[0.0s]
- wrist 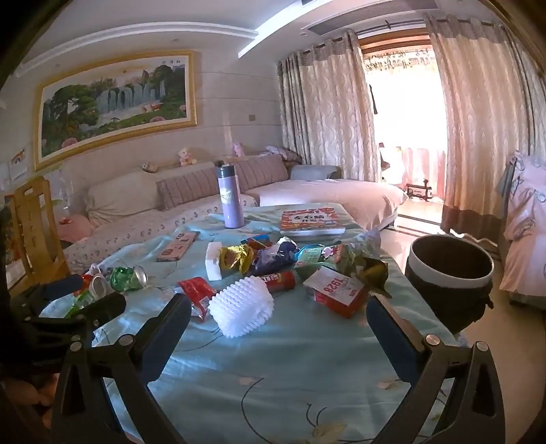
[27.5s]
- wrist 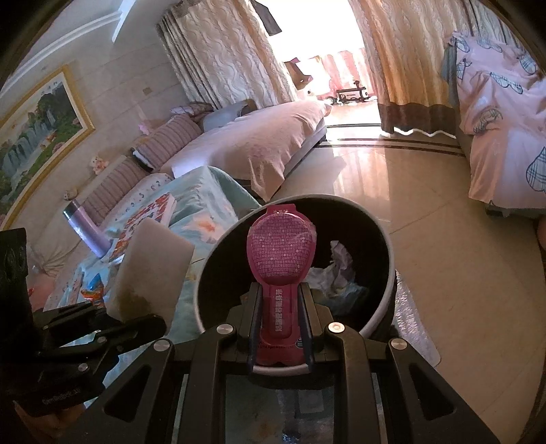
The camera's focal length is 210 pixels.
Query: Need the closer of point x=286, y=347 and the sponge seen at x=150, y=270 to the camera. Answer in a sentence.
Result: From the camera's viewpoint, the closer of point x=286, y=347 and the sponge seen at x=150, y=270 is point x=286, y=347.
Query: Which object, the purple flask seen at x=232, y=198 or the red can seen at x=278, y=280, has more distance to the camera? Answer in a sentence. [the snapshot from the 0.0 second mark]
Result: Comparing the purple flask seen at x=232, y=198 with the red can seen at x=278, y=280, the object at greater depth is the purple flask.
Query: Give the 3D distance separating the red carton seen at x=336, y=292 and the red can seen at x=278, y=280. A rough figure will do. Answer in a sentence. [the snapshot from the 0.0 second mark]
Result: The real-world distance between the red carton seen at x=336, y=292 and the red can seen at x=278, y=280 is approximately 0.1 m.
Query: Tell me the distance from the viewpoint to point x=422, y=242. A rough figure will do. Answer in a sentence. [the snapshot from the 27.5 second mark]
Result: The distance from the camera to point x=422, y=242 comes out to 0.7 m.
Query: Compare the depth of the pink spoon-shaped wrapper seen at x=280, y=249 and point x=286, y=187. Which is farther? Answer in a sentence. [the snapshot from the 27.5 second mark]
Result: Measured from the camera, the farther of the pink spoon-shaped wrapper seen at x=280, y=249 and point x=286, y=187 is point x=286, y=187.
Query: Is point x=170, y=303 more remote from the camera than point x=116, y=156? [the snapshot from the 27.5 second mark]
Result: nope
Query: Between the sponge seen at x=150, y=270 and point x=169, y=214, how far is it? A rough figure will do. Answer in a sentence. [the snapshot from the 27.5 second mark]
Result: Going straight from point x=169, y=214 to the sponge seen at x=150, y=270 covers 0.3 m.
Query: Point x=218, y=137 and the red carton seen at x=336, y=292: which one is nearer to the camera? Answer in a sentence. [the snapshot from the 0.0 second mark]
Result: The nearer to the camera, of point x=218, y=137 and the red carton seen at x=336, y=292, is the red carton seen at x=336, y=292.
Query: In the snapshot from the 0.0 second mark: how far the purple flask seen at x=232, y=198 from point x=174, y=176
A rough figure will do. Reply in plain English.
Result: Straight-line distance, the purple flask seen at x=232, y=198 to point x=174, y=176: 1.7 m.
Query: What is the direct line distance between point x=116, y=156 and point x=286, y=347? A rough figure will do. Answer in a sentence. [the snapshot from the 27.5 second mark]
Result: Taking depth into account, point x=116, y=156 and point x=286, y=347 are 2.6 m apart.
